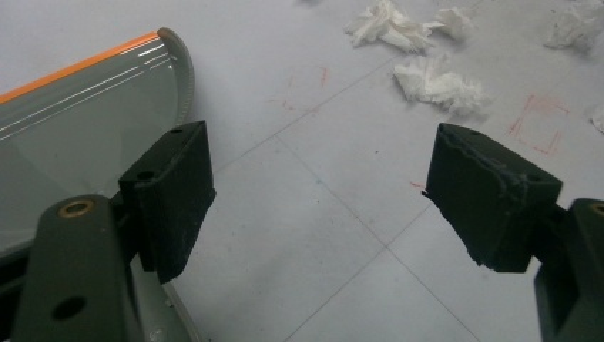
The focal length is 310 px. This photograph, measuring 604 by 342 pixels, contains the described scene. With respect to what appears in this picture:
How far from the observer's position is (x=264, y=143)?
192 millimetres

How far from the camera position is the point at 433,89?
20.9 centimetres

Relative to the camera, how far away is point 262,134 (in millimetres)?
195

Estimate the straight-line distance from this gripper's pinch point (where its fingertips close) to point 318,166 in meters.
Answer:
0.075

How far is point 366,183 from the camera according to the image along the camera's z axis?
0.581 ft

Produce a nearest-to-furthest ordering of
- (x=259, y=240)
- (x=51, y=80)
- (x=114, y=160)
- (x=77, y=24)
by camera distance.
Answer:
(x=259, y=240) → (x=114, y=160) → (x=51, y=80) → (x=77, y=24)

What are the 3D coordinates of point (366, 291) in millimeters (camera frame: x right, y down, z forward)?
(31, 57, 147)

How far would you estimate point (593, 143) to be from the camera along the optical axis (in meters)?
0.188

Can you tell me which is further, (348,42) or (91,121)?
(348,42)

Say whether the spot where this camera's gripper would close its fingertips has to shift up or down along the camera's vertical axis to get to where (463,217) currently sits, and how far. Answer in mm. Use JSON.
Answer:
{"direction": "down", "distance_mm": 18}

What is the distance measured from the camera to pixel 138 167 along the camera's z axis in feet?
0.261

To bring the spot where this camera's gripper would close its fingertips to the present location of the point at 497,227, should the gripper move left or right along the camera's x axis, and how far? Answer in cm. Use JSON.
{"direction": "right", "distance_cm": 4.5}

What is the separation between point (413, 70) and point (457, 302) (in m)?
0.151

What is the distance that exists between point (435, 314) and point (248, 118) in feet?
0.497

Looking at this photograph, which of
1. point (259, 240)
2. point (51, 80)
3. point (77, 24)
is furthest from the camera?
point (77, 24)

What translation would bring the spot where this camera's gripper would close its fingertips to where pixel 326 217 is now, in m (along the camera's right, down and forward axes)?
(0.009, 0.029, 0.059)

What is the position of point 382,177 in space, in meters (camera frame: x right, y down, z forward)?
(0.046, 0.004, 0.179)

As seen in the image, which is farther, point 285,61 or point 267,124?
point 285,61

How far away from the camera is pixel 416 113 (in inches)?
7.97

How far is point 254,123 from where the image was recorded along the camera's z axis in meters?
0.200

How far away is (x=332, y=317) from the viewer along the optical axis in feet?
0.464

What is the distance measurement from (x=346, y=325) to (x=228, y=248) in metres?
0.068

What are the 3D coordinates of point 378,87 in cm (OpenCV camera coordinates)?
(5.3, -5.8, 21.5)

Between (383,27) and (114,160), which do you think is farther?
(383,27)

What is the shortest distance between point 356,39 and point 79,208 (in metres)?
0.220

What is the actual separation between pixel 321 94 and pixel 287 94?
0.077 ft

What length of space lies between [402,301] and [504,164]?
9.0cm
